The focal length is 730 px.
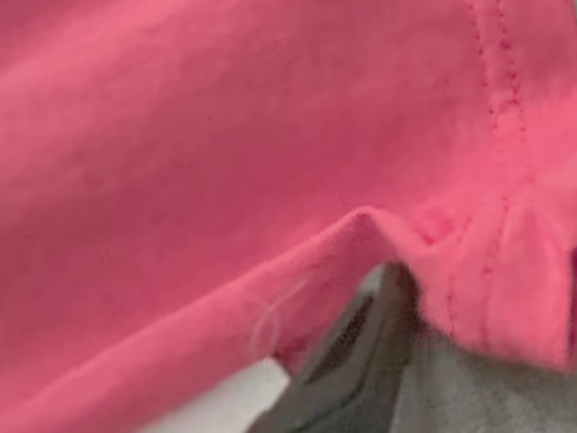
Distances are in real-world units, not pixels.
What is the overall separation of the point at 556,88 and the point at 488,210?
0.083ft

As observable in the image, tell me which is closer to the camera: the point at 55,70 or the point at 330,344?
the point at 330,344

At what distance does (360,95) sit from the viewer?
0.387 ft

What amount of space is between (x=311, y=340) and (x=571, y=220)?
0.134 feet

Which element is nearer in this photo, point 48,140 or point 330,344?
point 330,344

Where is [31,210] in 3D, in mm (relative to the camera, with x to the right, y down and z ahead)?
(-35, -1, 124)

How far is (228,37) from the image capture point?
0.122 m

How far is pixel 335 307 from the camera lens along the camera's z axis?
11.0 cm

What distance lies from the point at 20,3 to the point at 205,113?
53mm

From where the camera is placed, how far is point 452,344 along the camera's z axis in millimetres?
101

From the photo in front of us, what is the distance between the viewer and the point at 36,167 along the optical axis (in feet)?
0.407

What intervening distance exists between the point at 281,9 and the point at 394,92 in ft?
0.070

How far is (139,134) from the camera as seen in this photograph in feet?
0.400

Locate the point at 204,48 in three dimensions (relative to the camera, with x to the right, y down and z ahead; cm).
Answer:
(-1.2, -2.5, 12.2)

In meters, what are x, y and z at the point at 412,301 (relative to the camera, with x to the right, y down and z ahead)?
(0.017, 0.012, 0.103)

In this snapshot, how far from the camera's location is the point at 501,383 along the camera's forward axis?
0.095 meters

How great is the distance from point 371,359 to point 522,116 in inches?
1.84

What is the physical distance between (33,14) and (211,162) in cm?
5.5

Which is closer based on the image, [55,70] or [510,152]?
[510,152]

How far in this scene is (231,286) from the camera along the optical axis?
11.3 cm

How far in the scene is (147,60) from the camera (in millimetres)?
124
